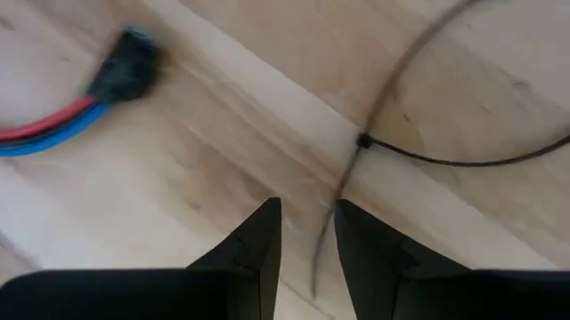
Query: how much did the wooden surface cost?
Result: i can't tell its price from a photo.
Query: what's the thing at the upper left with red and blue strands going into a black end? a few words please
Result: wires with a black connector
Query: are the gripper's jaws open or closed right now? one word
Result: open
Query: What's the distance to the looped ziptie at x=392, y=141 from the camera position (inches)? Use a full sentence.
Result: From the lens, the looped ziptie at x=392, y=141 is about 4.3 in away.
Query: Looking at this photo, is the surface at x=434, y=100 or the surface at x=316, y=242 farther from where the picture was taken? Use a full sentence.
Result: From the camera's viewpoint, the farther of the surface at x=434, y=100 and the surface at x=316, y=242 is the surface at x=316, y=242.
